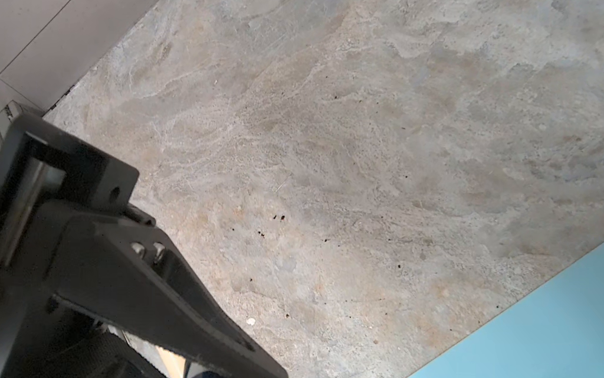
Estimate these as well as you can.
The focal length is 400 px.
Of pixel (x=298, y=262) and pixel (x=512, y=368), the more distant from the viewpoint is pixel (x=298, y=262).
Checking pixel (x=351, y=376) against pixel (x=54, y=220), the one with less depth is pixel (x=54, y=220).
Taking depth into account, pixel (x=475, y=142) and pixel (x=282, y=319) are 231 millimeters apart.
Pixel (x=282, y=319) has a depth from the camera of 376 millimeters.
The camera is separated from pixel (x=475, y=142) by 402 millimeters.
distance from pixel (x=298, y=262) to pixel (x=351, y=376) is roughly 109 millimeters
